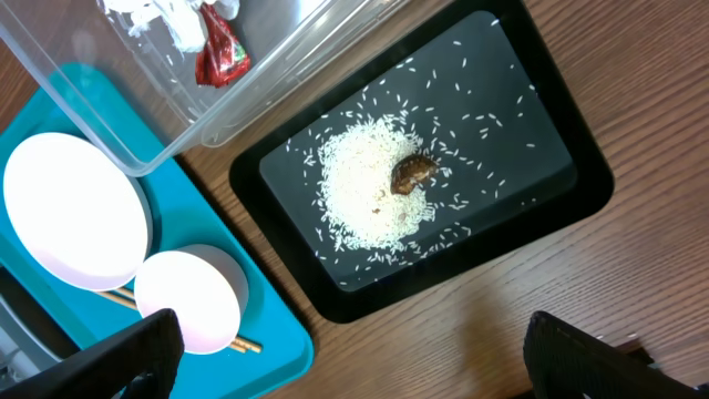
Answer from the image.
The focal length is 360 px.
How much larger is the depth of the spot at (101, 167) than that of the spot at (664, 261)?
8.2 cm
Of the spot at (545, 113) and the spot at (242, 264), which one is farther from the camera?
The spot at (242, 264)
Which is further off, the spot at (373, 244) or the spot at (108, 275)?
The spot at (108, 275)
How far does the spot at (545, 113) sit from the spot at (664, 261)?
16.5 cm
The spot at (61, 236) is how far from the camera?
42.8 cm
